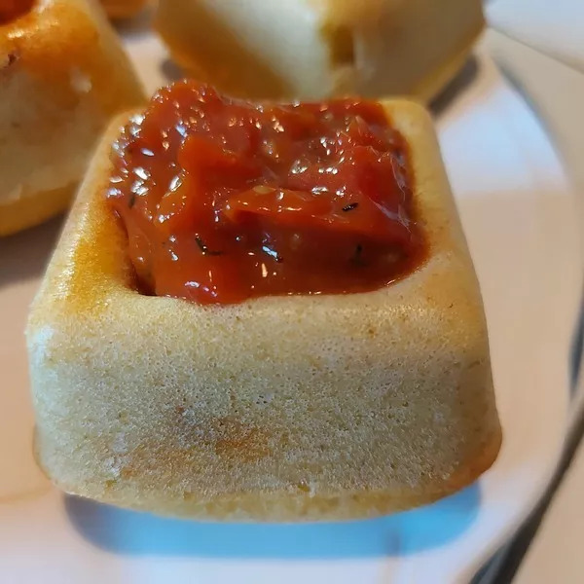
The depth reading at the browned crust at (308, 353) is 5 inches.
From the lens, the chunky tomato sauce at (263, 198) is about 5 inches away.
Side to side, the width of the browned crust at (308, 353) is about 2 inches.
